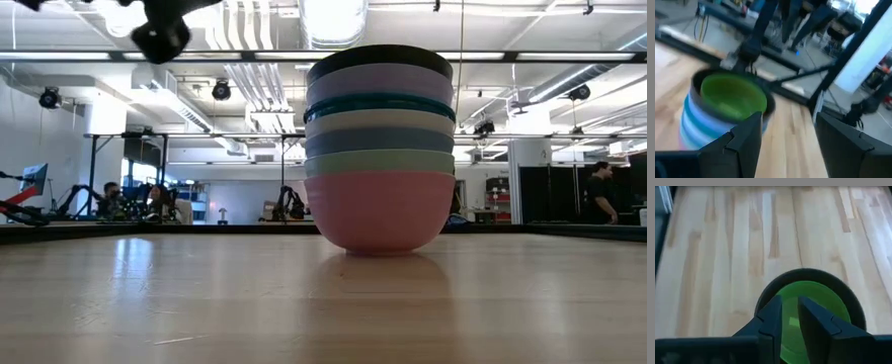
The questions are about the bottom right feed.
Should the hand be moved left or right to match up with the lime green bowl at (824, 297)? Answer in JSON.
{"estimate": "right"}

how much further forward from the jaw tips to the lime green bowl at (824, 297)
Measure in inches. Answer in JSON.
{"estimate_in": 5}

